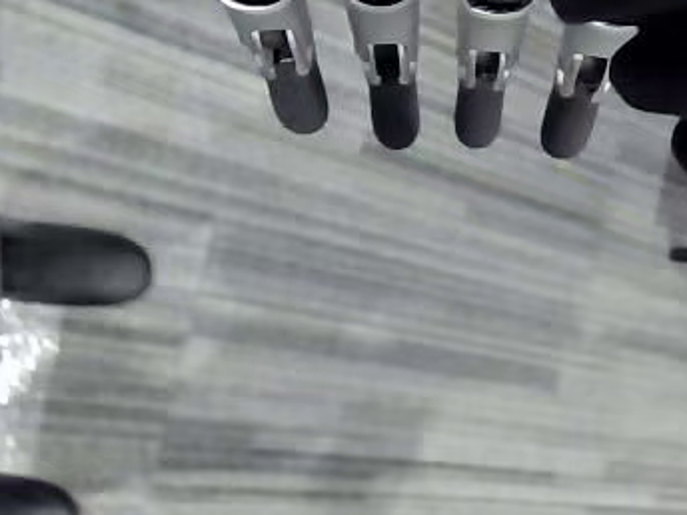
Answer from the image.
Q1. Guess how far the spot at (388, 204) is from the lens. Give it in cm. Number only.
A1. 64.8

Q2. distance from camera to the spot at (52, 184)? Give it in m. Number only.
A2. 0.566

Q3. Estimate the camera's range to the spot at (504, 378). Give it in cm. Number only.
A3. 70.7

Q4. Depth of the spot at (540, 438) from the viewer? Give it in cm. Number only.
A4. 72.7

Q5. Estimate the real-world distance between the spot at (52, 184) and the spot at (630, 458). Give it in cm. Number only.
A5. 74.3

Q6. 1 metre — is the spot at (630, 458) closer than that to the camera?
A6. yes

